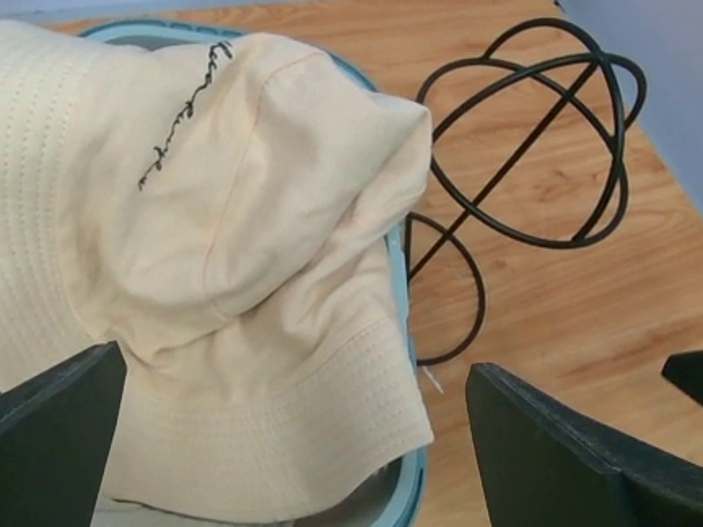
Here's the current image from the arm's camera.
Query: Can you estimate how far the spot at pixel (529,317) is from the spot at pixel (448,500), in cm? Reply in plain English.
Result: Straight line: 18.0 centimetres.
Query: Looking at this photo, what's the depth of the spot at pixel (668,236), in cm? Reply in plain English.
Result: Somewhere near 66.4 centimetres.
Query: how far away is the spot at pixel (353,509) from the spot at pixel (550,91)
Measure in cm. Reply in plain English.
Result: They're about 56.5 centimetres apart.
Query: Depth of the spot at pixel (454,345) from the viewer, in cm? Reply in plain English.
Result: It's 52.5 centimetres away.
